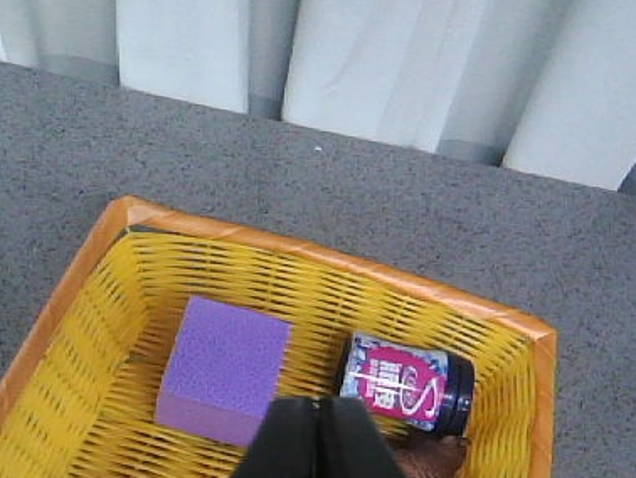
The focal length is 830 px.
Any idea how far the yellow basket at pixel (36, 377) is from the surface at (197, 95)? Reply in plain English.
Answer:
Around 29.3 cm.
So how far away from us is the surface at (39, 15) in this picture? Reply in plain English.
Answer:
The surface at (39, 15) sits about 64.6 cm away.
From the camera, how far is the yellow basket at pixel (36, 377)? Reply in plain English.
Answer:
About 43.2 cm.
Compute the depth of the surface at (445, 366) in camera coordinates. Reply in plain English.
Answer:
It's roughly 49.2 cm from the lens.
Would the surface at (197, 95) be more than 50 cm from the camera in this shot? True or false?
Answer:
True.
